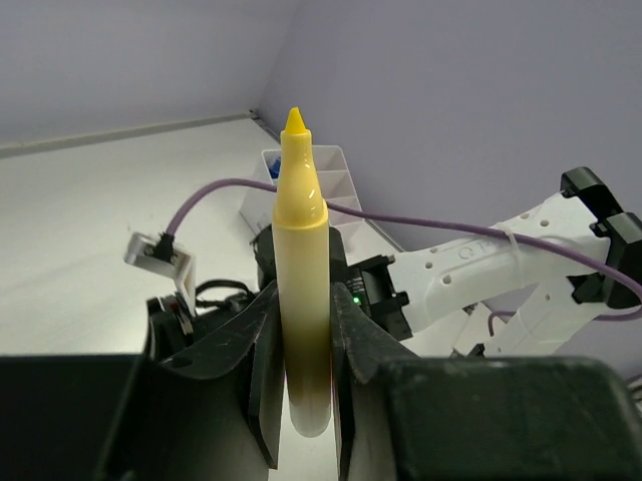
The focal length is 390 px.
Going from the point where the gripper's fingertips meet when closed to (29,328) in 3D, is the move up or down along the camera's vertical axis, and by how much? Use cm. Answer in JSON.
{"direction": "down", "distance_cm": 7.6}

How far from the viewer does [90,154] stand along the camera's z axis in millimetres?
653

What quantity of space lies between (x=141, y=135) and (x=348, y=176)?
1.337 ft

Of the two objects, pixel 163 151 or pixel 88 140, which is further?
pixel 163 151

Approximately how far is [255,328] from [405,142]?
2.650 ft

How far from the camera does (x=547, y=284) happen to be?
42.0cm

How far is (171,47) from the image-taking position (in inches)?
27.52

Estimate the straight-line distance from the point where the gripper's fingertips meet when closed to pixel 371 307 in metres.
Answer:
0.207

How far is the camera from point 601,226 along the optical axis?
1.045 feet

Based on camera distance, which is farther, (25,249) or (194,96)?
(194,96)

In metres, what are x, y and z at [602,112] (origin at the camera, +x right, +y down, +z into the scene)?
(0.454, -0.218, 0.632)

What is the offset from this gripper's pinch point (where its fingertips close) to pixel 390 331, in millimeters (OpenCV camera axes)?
(66, 61, 207)

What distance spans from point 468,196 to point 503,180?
2.90 inches

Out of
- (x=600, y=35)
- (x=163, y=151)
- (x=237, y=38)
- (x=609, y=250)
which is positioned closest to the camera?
(x=609, y=250)

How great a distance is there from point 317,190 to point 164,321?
0.233 m

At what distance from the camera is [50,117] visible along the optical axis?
622mm

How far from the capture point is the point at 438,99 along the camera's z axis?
77.2 centimetres

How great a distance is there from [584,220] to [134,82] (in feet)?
2.360

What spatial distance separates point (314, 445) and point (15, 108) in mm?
640

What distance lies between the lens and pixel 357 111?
0.881 metres

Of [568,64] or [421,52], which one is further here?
[421,52]

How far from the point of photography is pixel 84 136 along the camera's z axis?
2.229 feet

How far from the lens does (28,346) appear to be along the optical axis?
16.74 inches

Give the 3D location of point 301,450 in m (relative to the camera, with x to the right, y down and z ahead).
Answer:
(-0.028, 0.253, 0.483)

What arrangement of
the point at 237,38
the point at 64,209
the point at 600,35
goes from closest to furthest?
the point at 64,209 < the point at 600,35 < the point at 237,38

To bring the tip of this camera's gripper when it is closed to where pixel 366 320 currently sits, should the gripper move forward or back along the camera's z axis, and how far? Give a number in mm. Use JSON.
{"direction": "back", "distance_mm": 48}

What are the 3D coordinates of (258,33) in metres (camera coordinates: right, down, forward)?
(-0.141, -0.458, 0.839)
